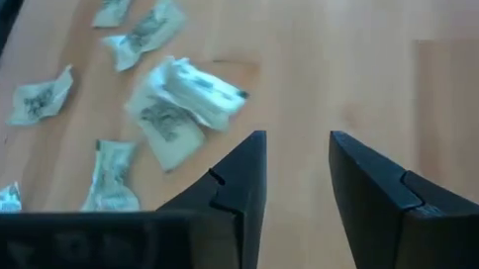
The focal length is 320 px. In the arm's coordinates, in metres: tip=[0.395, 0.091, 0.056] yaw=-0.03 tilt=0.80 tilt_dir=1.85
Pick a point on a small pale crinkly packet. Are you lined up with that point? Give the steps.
Small pale crinkly packet: pixel (40, 98)
Spot straight below the gripper: (332, 174)
Offset right in the picture ~ -0.202 m
Offset up in the picture ~ 0.059 m
Picture right, in the arm's axes = (cos(yaw), sin(yaw)) = (cos(-0.03), sin(-0.03)) = (1.000, -0.030)
Picture up, in the arm's axes = (-sin(yaw), cos(yaw)) = (0.030, 1.000)
Move = offset right * picture right + offset up * picture up = -0.202 * (1.000, -0.030) + 0.059 * (0.030, 1.000) = (-0.200, 0.065) m
Goal = tip + move = (0.395, 0.091) + (-0.200, 0.065) = (0.195, 0.156) m
Distance to move = sqrt((-0.200)**2 + 0.065**2) = 0.210 m
Lined up (within 0.02 m)? 0.210 >= 0.02, so no
